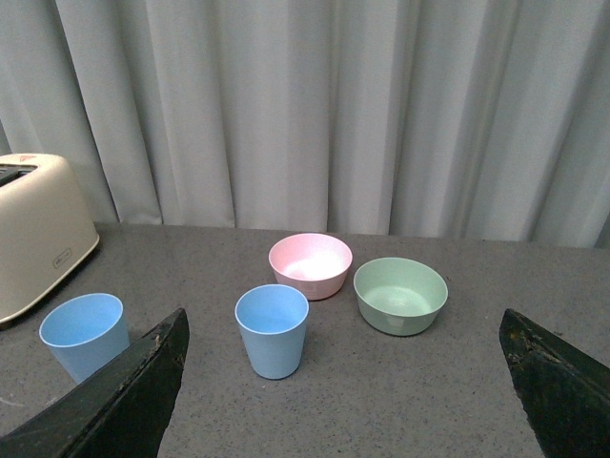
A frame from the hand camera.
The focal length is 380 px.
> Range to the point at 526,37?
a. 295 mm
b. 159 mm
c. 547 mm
c.
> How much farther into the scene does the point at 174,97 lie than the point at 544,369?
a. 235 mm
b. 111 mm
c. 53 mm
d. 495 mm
d.
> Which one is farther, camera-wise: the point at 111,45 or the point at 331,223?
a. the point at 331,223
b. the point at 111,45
a.
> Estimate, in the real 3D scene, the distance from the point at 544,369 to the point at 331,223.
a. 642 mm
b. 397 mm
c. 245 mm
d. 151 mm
a.
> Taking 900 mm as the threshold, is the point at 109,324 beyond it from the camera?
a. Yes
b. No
b.
